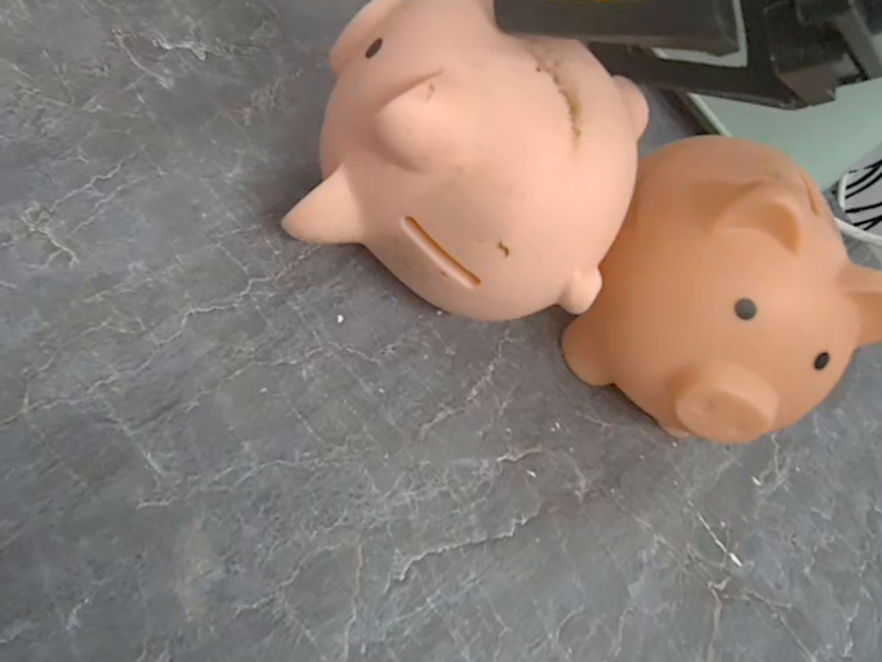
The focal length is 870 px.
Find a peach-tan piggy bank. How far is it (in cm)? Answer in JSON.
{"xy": [476, 142], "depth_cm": 26.9}
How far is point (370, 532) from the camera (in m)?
0.27
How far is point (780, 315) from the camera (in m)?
0.30
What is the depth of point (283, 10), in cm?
38.8
